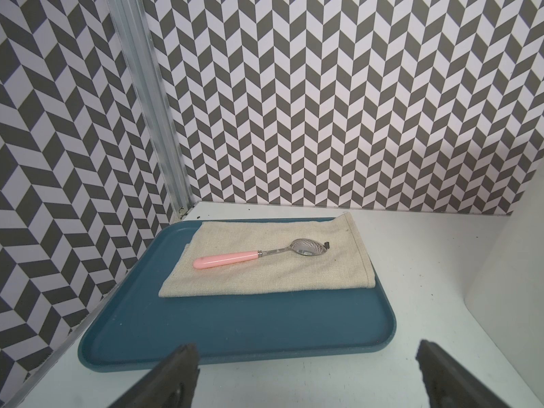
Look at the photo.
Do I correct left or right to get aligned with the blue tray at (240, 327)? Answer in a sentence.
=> In this image, the blue tray at (240, 327) sits on the gripper's left.
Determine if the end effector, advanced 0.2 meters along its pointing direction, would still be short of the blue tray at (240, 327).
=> No.
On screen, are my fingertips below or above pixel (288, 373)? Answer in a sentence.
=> In the image, the fingertips are above pixel (288, 373).
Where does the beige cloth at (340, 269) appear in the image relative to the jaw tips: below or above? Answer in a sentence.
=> The beige cloth at (340, 269) appears above the jaw tips in the image.
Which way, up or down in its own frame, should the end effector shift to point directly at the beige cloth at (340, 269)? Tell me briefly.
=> Move down.
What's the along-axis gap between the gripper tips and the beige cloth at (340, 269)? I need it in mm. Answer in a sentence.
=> Only counting the approach direction, the beige cloth at (340, 269) is forward of the fingertip plane by 172 millimeters.
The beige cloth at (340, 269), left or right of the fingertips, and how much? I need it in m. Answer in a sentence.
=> The lateral offset of the beige cloth at (340, 269) from the gripper fingertips is 0.057 meters right.
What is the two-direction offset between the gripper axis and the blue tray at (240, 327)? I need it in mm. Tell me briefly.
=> Move the gripper 59 millimeters left and 122 millimeters down.
